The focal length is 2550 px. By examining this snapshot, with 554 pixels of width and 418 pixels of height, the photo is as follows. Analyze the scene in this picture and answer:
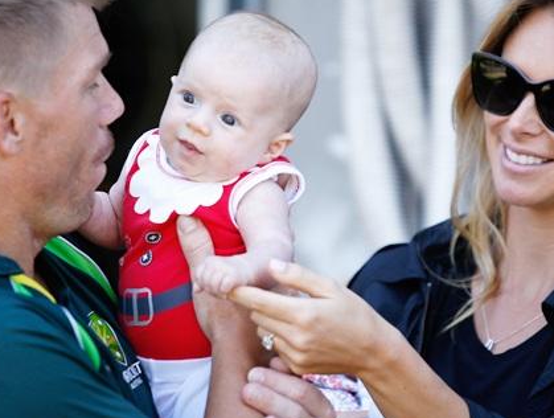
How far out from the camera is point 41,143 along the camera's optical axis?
3764 mm

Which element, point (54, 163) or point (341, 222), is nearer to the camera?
point (54, 163)

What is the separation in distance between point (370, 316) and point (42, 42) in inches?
28.0

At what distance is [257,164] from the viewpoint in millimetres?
4484

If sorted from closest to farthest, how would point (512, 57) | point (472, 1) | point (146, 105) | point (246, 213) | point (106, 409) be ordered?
point (106, 409), point (246, 213), point (512, 57), point (472, 1), point (146, 105)

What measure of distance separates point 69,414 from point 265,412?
525 millimetres

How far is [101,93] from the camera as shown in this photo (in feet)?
13.0

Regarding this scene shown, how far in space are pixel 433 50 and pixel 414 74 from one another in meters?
0.12

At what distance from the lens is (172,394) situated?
4.36m

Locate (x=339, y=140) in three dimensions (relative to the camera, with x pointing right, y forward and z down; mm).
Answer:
(252, 10363, -276)

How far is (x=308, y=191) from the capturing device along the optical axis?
10523 mm

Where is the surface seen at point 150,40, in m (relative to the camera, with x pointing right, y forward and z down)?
(-0.82, 16.56, -1.09)

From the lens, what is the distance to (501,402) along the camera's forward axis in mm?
4970

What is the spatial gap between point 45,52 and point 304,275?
1.72 ft

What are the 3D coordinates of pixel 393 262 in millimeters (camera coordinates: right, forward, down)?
(256, 5617, 118)

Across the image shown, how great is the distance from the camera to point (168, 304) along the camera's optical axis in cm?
440

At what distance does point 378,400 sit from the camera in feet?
13.7

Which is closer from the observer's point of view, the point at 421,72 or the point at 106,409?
the point at 106,409

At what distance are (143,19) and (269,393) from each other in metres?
12.8

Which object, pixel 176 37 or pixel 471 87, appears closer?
pixel 471 87

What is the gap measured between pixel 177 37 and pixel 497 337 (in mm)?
11783

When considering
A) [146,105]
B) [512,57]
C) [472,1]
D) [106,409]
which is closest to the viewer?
[106,409]

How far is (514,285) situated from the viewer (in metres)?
5.46
